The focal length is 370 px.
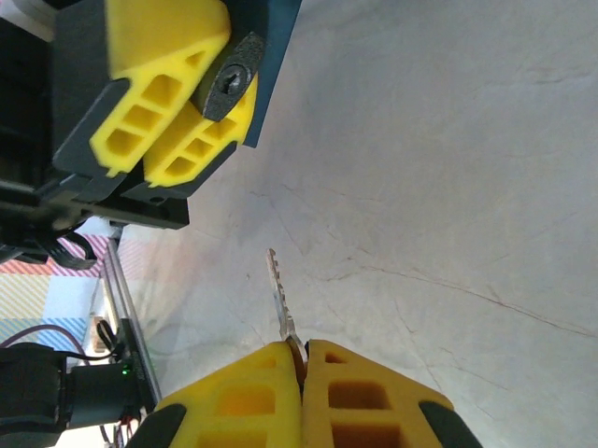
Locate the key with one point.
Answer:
(279, 294)

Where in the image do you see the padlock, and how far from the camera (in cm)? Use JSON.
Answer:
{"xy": [228, 86], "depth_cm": 12.1}

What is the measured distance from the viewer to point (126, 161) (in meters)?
0.128

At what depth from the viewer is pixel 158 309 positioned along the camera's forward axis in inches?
16.00

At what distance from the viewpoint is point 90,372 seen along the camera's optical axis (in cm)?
38.2

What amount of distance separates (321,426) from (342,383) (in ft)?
0.050

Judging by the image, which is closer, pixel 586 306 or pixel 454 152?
pixel 586 306

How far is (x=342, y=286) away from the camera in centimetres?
19.2

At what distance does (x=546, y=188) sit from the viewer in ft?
0.407

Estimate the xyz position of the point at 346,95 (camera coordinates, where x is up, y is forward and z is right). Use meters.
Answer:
(0.075, 0.212, 0.030)

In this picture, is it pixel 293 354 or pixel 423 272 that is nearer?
pixel 293 354

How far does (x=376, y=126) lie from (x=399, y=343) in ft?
0.353

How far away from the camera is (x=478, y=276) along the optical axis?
0.452ft

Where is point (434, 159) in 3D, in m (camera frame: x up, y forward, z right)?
(0.029, 0.160, 0.061)

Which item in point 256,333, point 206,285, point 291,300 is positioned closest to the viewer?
point 291,300

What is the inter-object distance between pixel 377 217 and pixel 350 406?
11.9 cm

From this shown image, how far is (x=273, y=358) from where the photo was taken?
0.265 ft

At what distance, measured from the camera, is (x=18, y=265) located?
60.8 centimetres

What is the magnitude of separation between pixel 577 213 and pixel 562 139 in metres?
0.026
